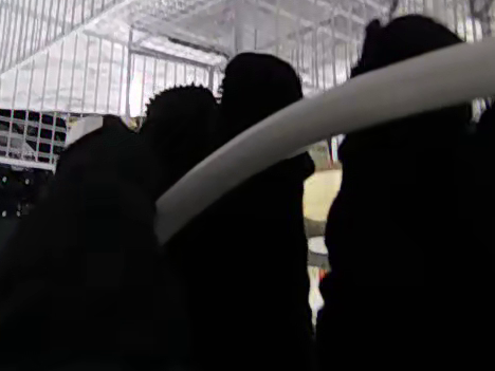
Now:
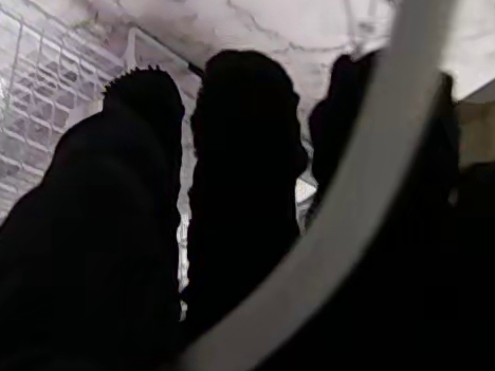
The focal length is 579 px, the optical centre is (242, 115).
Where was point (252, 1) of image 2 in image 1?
out of view
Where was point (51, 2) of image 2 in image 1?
out of view
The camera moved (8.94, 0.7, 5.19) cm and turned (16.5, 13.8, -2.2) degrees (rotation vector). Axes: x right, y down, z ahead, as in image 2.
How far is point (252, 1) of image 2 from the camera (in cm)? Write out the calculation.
Same point in image 1: out of view, so can't triangulate
Depth ≈ 33.0 cm
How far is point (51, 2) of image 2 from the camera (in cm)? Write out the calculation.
Same point in image 1: out of view, so can't triangulate
Depth ≈ 32.3 cm
